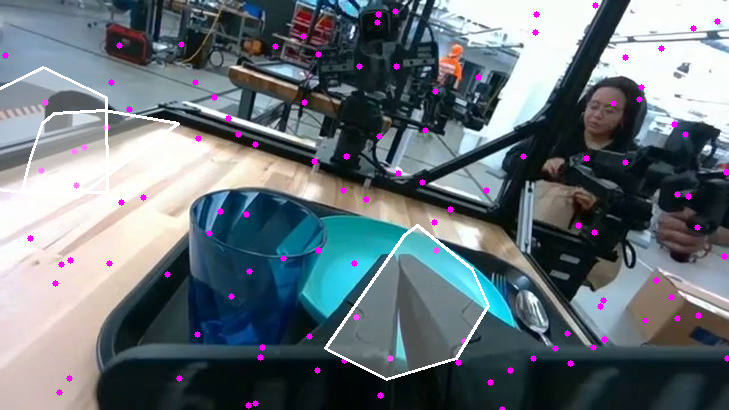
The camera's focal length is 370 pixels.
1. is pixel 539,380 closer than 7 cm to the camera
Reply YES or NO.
YES
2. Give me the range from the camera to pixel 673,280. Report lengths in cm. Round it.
270 cm
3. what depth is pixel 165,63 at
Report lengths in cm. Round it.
511 cm
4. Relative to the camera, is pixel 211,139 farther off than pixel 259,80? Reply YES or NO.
NO
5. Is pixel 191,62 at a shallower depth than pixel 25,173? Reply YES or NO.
NO
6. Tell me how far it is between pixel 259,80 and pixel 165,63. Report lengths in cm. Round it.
437 cm
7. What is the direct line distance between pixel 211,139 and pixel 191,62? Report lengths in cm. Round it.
547 cm
